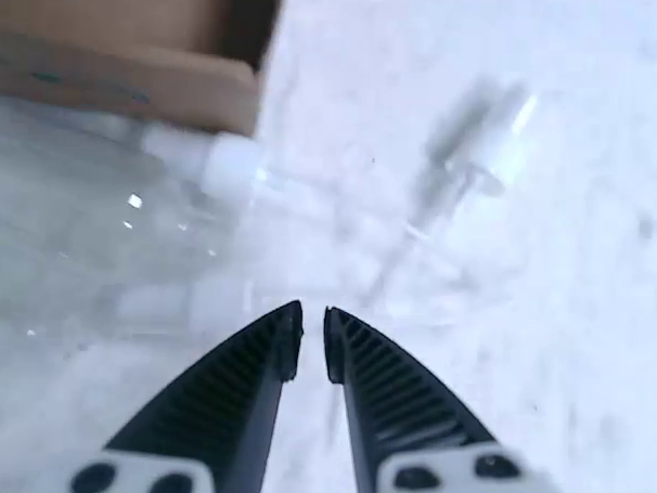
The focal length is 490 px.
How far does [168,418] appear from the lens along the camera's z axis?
0.089 m

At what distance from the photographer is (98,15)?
171 millimetres

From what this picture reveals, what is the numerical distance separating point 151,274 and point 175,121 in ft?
0.171

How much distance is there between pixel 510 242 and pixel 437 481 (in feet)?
0.414

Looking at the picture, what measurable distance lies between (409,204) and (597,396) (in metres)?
0.098

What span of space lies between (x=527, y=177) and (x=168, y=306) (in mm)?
140

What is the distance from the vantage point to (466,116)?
18.6 centimetres

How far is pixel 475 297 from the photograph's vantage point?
0.601 feet

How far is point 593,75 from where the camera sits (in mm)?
199

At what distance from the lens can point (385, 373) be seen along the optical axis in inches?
4.09

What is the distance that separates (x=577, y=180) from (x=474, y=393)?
0.092 meters

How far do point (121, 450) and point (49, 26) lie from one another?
0.152 m

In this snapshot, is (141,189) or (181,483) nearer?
(181,483)

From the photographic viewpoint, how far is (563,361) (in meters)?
0.179

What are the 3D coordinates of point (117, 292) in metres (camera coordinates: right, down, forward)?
(-0.071, 0.015, 0.166)

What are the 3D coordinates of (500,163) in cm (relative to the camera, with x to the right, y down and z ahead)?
(5.5, -2.7, 15.7)

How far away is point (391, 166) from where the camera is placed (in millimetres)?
185

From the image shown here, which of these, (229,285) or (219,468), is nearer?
(219,468)

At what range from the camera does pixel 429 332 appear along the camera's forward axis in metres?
0.176

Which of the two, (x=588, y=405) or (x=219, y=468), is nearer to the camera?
(x=219, y=468)

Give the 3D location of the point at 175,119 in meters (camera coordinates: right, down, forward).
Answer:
(-0.050, -0.041, 0.161)
